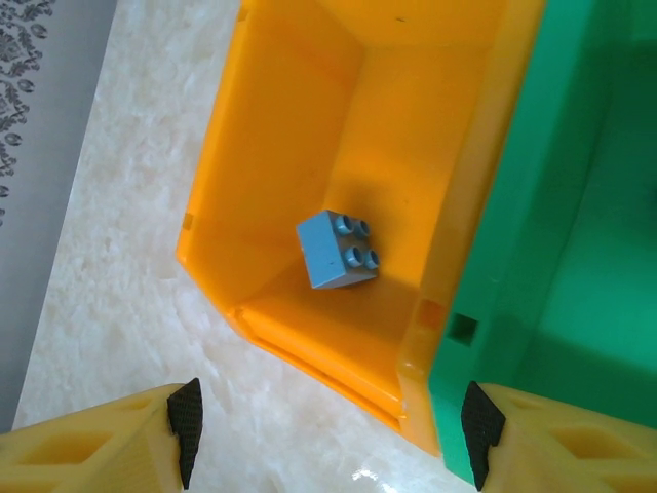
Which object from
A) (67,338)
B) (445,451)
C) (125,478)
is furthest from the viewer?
(67,338)

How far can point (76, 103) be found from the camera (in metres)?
0.473

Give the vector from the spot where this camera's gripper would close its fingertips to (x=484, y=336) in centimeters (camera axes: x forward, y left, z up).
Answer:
(0.4, -3.7, 1.5)

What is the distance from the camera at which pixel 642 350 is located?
138 mm

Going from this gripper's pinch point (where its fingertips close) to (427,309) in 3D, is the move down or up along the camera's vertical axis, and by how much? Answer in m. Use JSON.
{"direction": "up", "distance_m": 0.020}

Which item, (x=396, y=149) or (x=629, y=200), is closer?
(x=629, y=200)

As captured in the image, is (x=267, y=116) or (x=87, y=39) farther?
(x=87, y=39)

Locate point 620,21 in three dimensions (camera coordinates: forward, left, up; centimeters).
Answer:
(12.1, -8.9, 7.0)

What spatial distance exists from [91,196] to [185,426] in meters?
0.394

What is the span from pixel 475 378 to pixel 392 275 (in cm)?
9.9

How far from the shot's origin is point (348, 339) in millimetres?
176

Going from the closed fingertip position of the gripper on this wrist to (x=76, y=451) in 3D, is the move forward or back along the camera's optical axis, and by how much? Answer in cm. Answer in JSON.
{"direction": "back", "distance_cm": 2.3}

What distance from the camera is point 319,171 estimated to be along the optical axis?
220 millimetres

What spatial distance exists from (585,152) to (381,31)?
0.110 metres

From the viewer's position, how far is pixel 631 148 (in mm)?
146

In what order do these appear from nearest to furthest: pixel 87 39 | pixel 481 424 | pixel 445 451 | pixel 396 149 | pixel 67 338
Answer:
pixel 481 424, pixel 445 451, pixel 396 149, pixel 67 338, pixel 87 39

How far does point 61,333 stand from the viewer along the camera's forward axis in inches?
16.32

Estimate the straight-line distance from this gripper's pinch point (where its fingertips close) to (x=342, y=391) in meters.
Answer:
0.082

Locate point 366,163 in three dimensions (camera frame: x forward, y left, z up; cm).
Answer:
(21.5, -2.0, 4.6)

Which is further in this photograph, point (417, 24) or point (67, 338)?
point (67, 338)

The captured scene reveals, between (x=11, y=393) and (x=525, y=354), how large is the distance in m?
0.615

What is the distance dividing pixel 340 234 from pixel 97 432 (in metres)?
0.130

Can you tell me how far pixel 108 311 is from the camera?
1.187 feet

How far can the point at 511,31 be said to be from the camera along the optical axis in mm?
101

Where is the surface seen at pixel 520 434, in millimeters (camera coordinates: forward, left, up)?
(67, -32, -31)

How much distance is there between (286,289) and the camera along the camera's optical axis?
0.215m

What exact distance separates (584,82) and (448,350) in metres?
0.079
